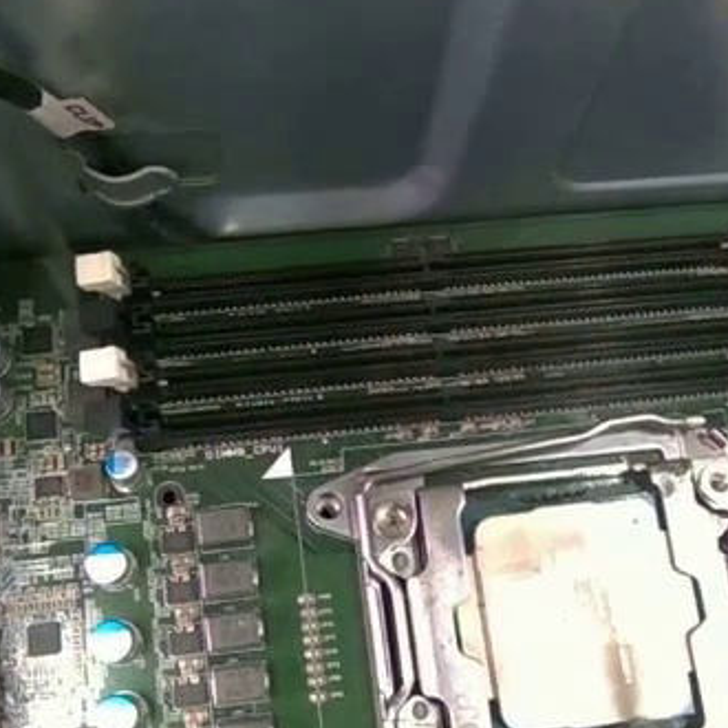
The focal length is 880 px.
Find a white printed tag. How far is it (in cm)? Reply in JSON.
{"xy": [69, 118], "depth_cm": 15.3}
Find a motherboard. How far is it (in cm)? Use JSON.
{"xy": [153, 625], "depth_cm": 17.6}
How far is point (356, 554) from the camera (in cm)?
18.2
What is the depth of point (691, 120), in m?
0.177
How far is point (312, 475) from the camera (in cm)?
18.6
